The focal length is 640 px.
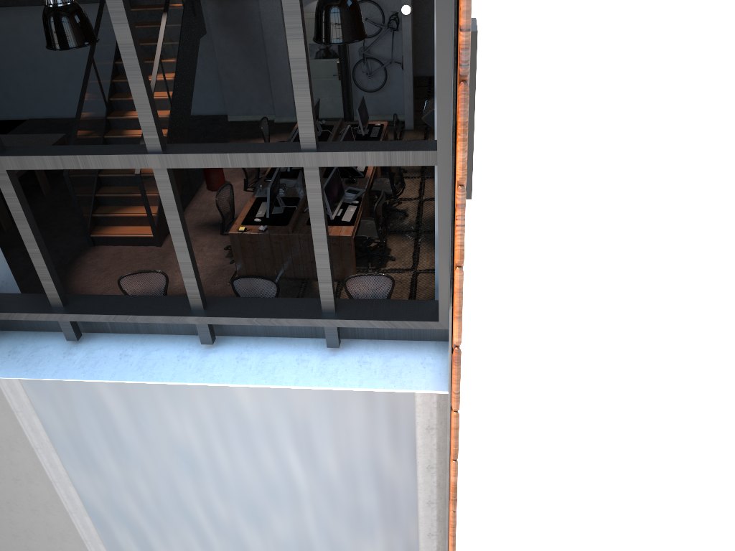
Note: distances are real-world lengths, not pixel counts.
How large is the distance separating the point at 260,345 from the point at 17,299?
122 cm

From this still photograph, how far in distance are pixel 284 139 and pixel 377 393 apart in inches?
415

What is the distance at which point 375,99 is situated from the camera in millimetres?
13740

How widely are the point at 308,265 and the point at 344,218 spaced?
2.77ft

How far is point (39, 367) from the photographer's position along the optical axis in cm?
308

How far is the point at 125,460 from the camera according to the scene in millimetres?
4265

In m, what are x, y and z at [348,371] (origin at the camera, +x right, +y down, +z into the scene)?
(-0.09, 0.44, 2.92)

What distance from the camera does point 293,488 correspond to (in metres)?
4.23

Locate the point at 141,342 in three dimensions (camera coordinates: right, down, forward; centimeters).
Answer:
(-113, 34, 319)

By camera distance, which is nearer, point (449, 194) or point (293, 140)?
point (449, 194)

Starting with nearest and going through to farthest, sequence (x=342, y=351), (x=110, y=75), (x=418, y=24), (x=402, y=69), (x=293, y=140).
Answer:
(x=342, y=351), (x=293, y=140), (x=110, y=75), (x=402, y=69), (x=418, y=24)

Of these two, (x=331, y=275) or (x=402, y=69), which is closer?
(x=331, y=275)

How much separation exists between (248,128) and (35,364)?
1160 centimetres

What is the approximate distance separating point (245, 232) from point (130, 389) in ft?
16.9

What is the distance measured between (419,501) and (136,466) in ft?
6.26

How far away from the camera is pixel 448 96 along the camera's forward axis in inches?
87.1

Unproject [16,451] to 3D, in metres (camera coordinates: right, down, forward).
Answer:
(-2.40, 1.20, 4.34)

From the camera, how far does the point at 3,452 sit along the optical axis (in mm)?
4360

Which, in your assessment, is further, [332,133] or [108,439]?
[332,133]

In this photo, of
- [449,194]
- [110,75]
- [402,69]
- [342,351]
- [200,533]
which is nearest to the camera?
[449,194]

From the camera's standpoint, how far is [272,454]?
4.06 meters

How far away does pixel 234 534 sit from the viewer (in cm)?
463

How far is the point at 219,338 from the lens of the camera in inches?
125
